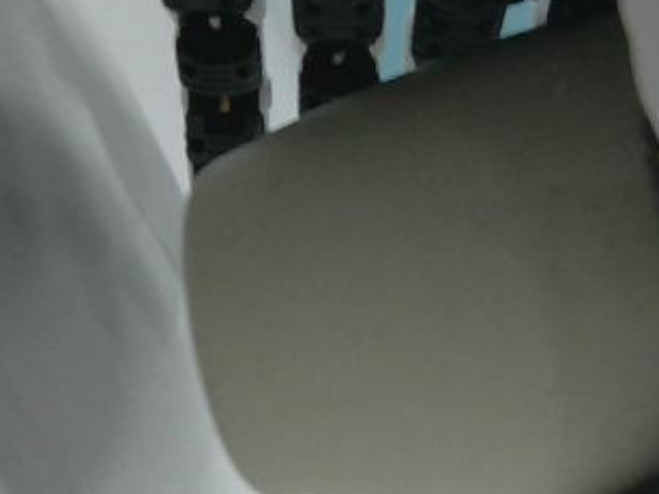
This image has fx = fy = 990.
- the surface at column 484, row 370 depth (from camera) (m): 0.104
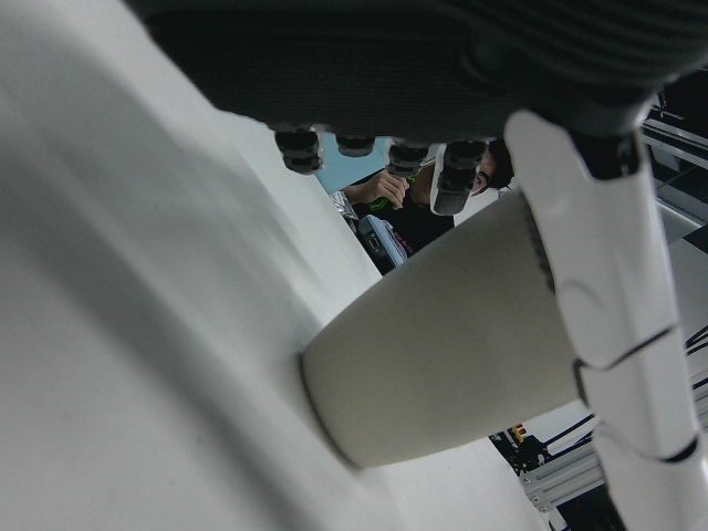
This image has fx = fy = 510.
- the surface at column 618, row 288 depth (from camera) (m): 0.076
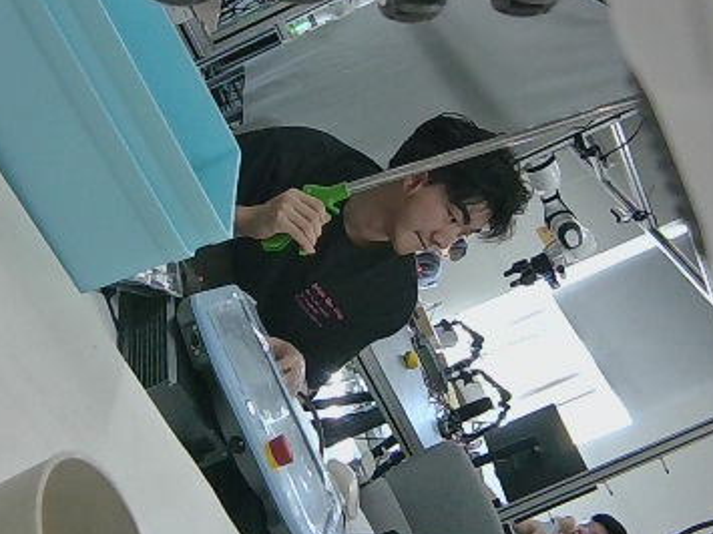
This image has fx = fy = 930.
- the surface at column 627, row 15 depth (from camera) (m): 0.080
